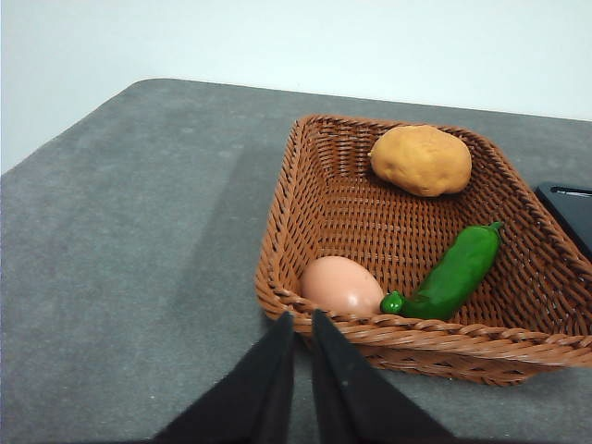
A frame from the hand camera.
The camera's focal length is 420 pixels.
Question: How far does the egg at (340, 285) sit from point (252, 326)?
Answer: 69 mm

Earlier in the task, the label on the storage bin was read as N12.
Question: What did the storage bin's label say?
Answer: N12

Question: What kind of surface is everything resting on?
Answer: It is all on a flat, grey, speckled surface.

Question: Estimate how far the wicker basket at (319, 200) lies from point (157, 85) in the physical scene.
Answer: 435 mm

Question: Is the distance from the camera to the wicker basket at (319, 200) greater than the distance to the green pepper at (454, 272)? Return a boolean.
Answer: True

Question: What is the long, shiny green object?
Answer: It looks like a green pepper.

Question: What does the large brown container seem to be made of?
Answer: Woven wicker or rattan

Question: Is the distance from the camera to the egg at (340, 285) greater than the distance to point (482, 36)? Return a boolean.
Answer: False

